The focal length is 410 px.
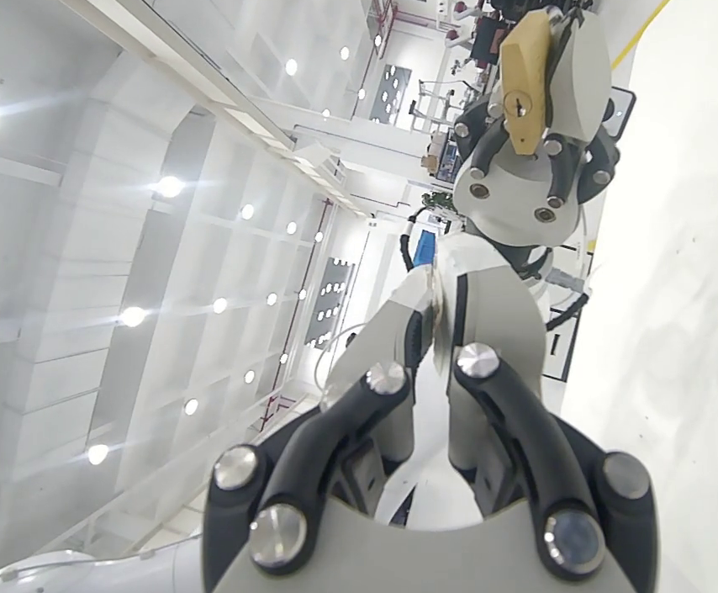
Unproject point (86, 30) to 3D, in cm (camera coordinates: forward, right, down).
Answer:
(282.7, -196.5, -189.4)

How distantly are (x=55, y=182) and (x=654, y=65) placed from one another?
3668 mm

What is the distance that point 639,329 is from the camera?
15.11 inches

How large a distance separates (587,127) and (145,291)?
4.443 meters

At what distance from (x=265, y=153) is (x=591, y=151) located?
211.59 inches

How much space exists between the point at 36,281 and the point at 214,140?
6.714 ft

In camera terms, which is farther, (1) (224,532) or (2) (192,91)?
(2) (192,91)

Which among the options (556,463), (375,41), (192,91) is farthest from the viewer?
(375,41)

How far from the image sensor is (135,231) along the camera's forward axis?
12.089 feet

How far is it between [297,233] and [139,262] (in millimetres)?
2639

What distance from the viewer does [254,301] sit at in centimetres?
568.1

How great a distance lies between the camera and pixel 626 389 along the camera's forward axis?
388 mm

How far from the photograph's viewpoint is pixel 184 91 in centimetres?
360.0

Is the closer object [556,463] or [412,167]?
[556,463]

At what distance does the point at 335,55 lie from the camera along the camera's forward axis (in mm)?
5323

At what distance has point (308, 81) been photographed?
4974mm

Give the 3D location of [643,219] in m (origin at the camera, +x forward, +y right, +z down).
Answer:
(0.415, 0.325, -0.087)

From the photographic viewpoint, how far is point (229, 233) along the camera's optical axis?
477.0 centimetres

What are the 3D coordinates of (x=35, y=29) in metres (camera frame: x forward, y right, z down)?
(2.551, -2.114, -1.723)

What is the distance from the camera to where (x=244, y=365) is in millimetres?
5958

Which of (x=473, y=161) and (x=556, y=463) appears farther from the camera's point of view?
(x=473, y=161)

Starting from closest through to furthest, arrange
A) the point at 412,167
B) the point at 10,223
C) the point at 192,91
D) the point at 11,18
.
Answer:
the point at 11,18 < the point at 10,223 < the point at 192,91 < the point at 412,167

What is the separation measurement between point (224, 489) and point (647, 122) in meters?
0.593
